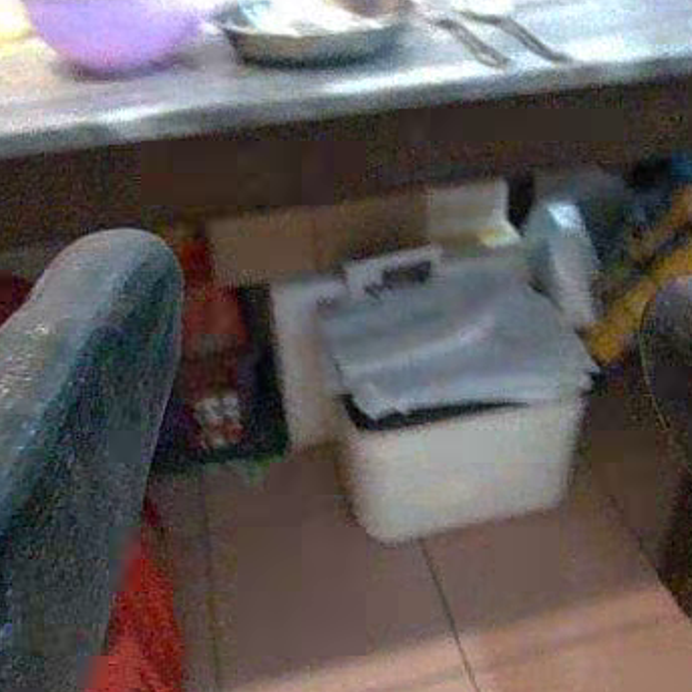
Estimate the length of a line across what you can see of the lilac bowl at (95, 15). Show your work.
Physical size ≈ 12.5 cm
Edges: (31, 20), (213, 8)
Apparent size = √((213 − 31)² + (20 − 8)²) = 182 px
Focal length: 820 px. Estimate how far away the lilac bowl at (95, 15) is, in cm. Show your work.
Distance = focal length × physical size / apparent size = 820 × 12.5 / 182 = 56.3 cm
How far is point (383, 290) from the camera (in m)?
1.134
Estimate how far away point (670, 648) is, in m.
0.949
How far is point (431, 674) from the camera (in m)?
0.935
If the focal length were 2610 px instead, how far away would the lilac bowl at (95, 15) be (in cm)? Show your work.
Distance = focal length × physical size / apparent size = 2610 × 12.5 / 182 = 179.3 cm
